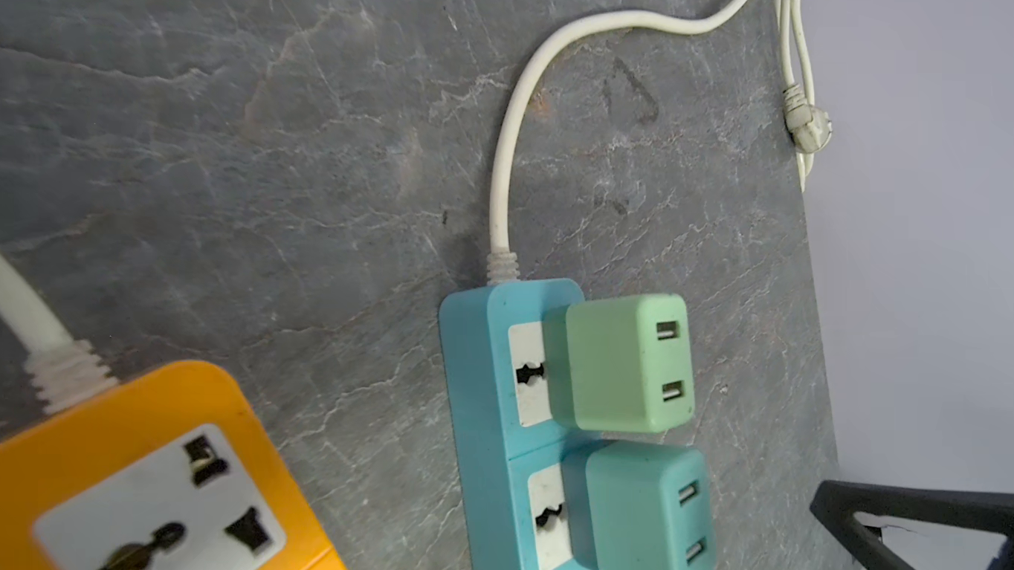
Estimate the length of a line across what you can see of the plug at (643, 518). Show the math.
Actual size ≈ 4.9 cm
Edges: (570, 526), (711, 512)
Apparent size = √((711 − 570)² + (526 − 512)²) = 142 px
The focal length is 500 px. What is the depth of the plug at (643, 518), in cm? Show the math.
Depth = focal length × actual size ÷ apparent size = 500 × 4.9 ÷ 142 = 17.3 cm
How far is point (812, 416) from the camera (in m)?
0.43
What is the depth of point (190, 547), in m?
0.11
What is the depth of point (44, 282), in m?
0.12
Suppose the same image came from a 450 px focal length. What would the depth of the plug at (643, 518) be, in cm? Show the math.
Depth = focal length × actual size ÷ apparent size = 450 × 4.9 ÷ 142 = 15.5 cm
